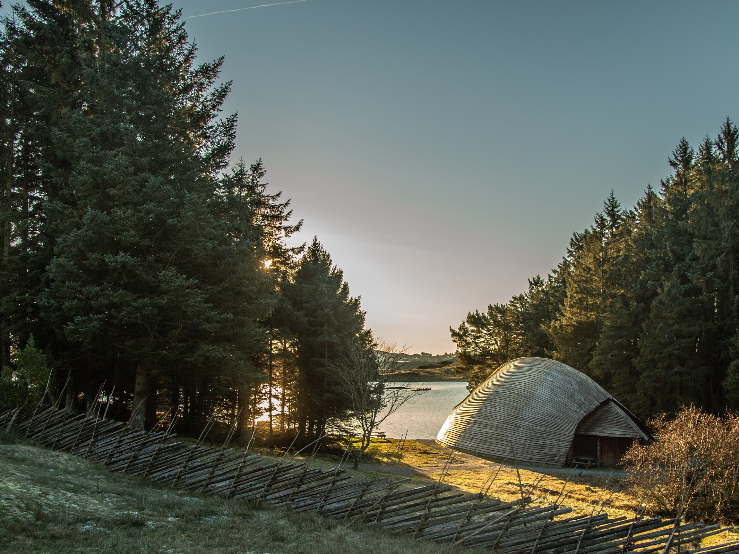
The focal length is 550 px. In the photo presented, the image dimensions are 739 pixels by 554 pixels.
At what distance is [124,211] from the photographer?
61.3 ft

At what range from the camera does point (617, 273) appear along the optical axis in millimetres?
39475

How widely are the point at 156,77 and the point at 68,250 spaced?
25.2ft

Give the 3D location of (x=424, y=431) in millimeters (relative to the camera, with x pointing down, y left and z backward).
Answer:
(12313, -4416, -42746)

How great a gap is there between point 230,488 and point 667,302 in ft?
97.8

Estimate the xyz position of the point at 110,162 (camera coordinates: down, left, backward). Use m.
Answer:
(-3.45, 7.87, -19.27)

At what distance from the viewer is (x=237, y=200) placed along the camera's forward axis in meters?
24.8

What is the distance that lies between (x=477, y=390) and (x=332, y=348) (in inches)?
330

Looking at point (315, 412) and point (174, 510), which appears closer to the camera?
point (174, 510)

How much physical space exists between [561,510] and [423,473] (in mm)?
13399

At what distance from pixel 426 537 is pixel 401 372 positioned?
18956 millimetres

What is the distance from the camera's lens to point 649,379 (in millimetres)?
31841

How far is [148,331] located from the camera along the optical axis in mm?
19278

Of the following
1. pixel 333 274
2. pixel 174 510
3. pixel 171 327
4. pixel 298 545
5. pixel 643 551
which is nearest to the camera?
pixel 643 551

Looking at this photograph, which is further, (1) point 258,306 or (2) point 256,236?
(2) point 256,236

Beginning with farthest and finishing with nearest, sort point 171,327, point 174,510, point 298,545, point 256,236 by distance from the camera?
point 256,236
point 171,327
point 174,510
point 298,545

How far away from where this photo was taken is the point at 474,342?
51465mm

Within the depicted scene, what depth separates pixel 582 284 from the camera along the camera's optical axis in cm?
4163

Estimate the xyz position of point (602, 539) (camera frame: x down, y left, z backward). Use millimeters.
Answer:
(3797, -3357, -7291)

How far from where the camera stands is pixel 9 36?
25.9m

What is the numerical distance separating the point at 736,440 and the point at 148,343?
17.9m

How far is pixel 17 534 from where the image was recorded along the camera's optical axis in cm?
694

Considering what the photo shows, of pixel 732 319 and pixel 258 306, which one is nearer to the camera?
pixel 258 306
